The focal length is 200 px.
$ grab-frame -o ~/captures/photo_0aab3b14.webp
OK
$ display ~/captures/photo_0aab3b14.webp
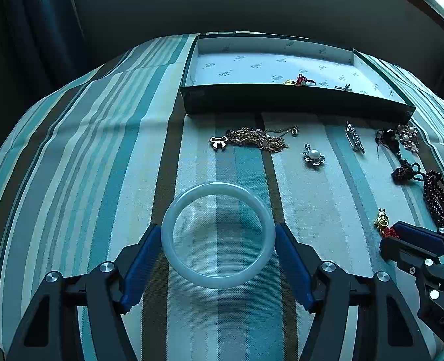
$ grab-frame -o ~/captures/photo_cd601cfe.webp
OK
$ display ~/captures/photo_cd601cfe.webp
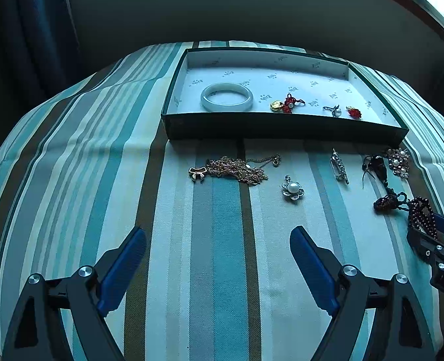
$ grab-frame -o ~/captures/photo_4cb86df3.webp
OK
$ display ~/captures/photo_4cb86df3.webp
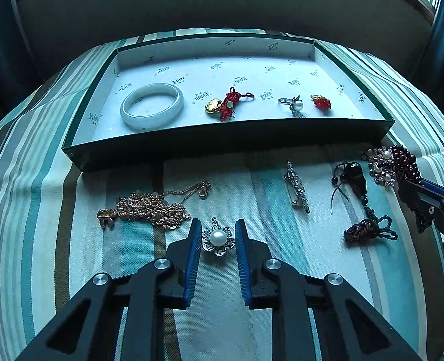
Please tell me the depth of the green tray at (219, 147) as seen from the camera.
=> about 15.9 centimeters
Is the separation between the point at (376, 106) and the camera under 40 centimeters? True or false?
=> true
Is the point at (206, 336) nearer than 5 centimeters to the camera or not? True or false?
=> false
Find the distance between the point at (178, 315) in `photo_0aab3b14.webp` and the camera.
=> about 10.6 centimeters
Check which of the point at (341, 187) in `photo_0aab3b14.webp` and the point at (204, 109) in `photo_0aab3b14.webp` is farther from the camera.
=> the point at (204, 109) in `photo_0aab3b14.webp`
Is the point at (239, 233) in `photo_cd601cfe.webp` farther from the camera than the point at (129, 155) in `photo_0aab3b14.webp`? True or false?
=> false
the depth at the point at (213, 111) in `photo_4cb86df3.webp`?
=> about 18.8 centimeters
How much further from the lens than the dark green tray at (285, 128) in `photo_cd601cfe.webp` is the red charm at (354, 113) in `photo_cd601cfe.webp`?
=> about 3.8 centimeters
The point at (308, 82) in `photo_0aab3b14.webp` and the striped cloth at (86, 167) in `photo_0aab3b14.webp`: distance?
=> about 30.7 centimeters
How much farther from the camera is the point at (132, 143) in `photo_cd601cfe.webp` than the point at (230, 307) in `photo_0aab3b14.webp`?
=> 10.2 centimeters
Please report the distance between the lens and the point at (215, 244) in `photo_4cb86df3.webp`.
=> about 11.9 centimeters
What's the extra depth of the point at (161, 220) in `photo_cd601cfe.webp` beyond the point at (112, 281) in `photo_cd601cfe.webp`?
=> about 9.4 centimeters
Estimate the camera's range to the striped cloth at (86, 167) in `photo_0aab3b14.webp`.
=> about 17.6 centimeters
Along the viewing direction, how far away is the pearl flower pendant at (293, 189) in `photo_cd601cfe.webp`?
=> about 17.2 centimeters
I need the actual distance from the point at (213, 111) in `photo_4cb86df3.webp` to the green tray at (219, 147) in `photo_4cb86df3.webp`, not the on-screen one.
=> about 5.1 centimeters
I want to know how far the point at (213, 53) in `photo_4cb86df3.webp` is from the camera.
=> about 26.8 centimeters
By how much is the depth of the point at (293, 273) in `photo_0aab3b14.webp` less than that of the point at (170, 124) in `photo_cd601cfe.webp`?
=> 11.1 centimeters
